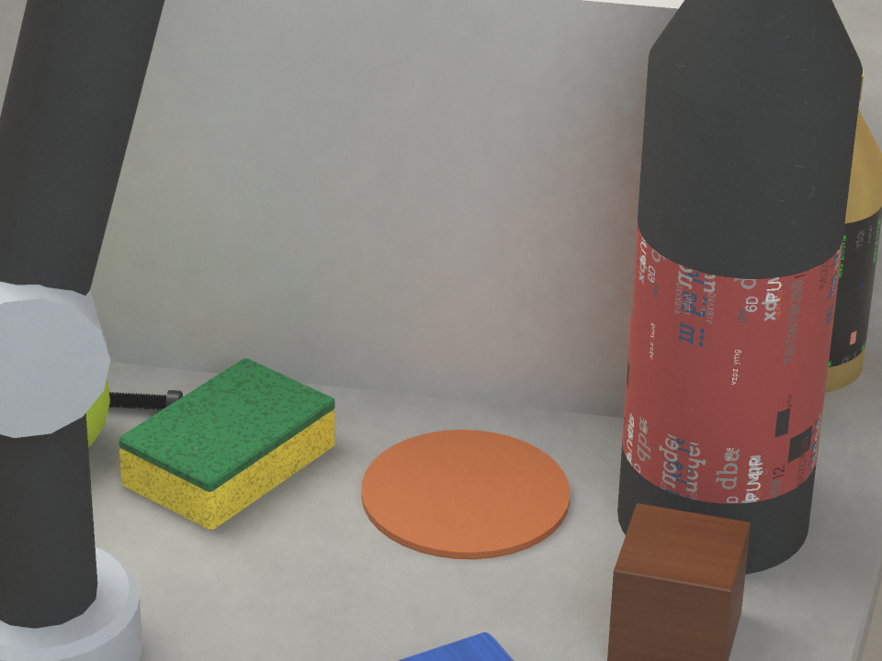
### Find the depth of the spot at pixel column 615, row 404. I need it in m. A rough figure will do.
1.23 metres

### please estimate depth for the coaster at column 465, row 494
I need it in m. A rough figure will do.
1.18 metres

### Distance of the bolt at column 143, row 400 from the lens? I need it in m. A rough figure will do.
1.23 metres

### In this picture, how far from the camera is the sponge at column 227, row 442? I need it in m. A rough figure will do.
1.16 metres

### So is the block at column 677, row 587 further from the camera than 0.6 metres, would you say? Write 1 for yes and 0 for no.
1

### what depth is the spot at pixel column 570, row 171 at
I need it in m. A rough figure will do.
1.17 metres

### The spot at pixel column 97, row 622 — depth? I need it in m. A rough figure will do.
1.04 metres

